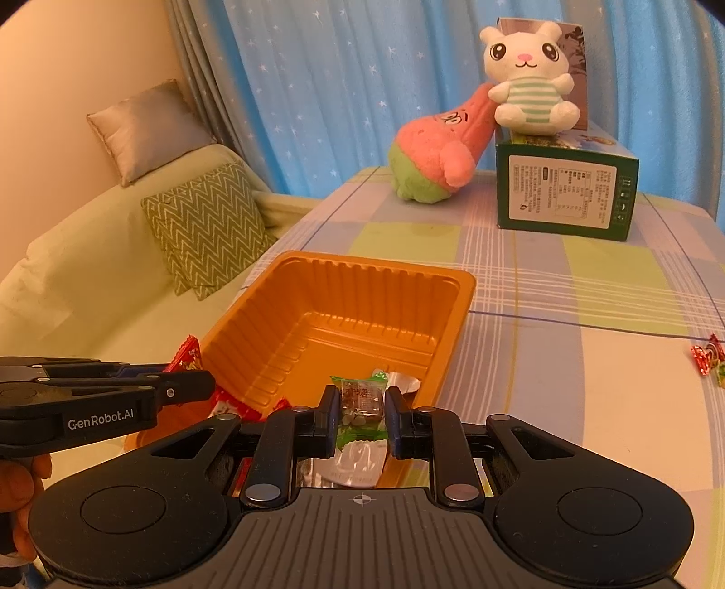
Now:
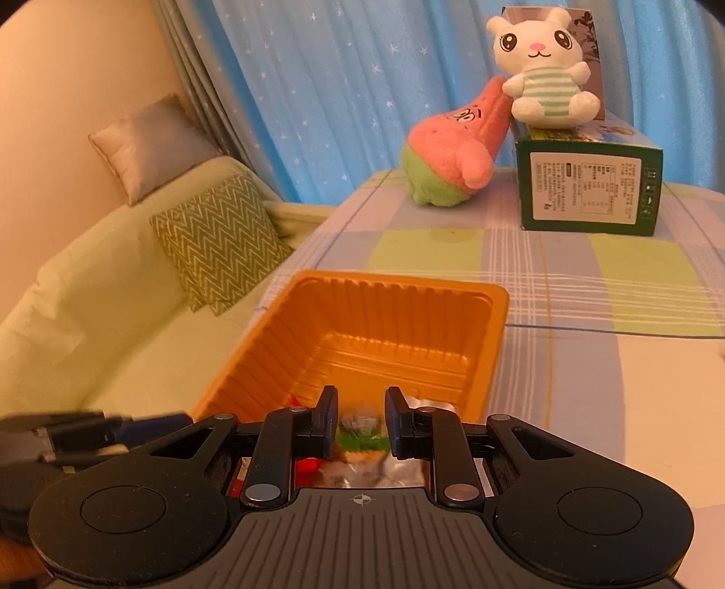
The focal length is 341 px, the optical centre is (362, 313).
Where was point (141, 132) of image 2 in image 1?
[139, 115]
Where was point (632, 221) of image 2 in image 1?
[605, 225]
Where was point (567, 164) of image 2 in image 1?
[544, 168]
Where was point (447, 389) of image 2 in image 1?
[415, 366]
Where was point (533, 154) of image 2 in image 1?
[511, 157]
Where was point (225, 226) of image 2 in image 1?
[214, 212]
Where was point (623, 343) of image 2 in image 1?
[586, 335]
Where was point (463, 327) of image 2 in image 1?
[432, 309]
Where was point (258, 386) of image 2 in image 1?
[238, 354]
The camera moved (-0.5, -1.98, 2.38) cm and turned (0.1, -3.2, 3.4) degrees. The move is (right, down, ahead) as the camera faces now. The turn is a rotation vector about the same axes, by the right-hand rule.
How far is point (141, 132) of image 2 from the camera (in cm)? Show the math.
Match in image 1: (139, 115)
Lens distortion: too large to triangulate
Depth ≈ 98.0 cm
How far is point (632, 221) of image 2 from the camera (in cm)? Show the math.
Match in image 1: (605, 225)
Lens distortion: too large to triangulate
Depth ≈ 32.9 cm
